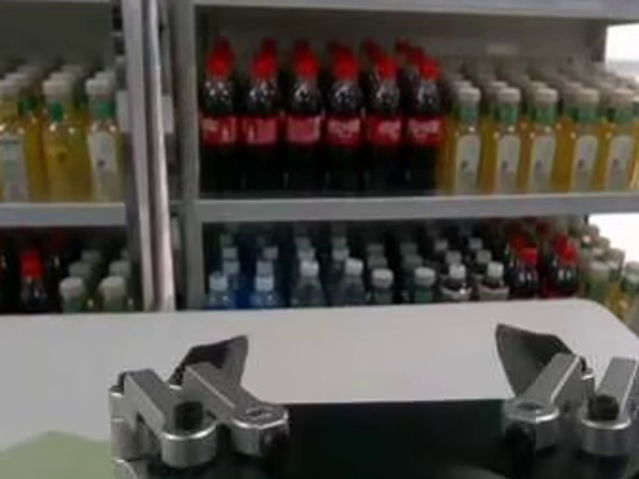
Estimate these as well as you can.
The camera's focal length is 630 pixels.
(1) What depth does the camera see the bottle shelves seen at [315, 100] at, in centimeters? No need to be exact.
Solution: Roughly 107 centimeters from the viewpoint.
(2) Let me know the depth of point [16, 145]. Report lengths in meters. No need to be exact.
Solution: Approximately 1.05 meters.
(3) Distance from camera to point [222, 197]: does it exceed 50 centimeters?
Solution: Yes.
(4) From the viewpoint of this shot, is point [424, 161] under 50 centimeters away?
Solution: No.
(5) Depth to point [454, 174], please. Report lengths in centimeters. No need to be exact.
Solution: I'd say 113 centimeters.
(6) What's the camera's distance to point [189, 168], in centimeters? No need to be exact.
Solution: About 105 centimeters.
